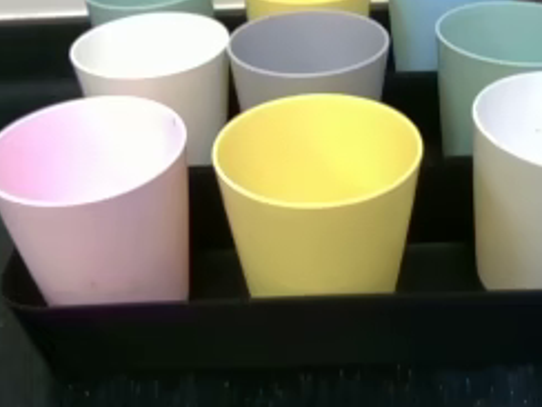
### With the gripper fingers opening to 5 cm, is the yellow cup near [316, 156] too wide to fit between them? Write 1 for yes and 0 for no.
1

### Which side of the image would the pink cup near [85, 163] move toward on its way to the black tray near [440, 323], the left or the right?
right

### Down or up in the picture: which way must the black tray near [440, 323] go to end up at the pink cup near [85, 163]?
up

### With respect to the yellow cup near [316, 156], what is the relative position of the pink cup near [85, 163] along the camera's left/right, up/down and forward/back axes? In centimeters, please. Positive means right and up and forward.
[-9.3, -0.3, -0.2]

